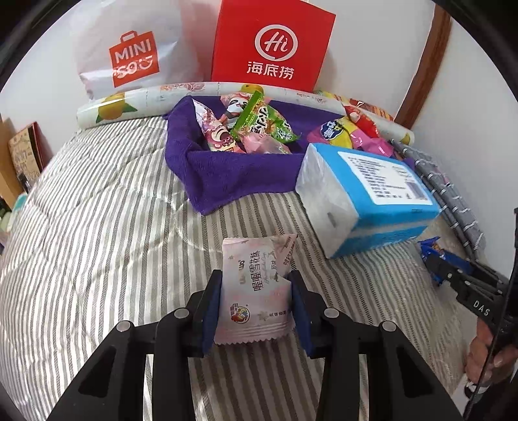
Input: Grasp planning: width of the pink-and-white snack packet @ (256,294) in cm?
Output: 3.7 cm.
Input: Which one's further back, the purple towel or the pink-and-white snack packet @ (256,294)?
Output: The purple towel.
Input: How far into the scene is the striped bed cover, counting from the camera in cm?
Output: 13.1 cm.
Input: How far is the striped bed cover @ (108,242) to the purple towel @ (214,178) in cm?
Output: 10.6 cm.
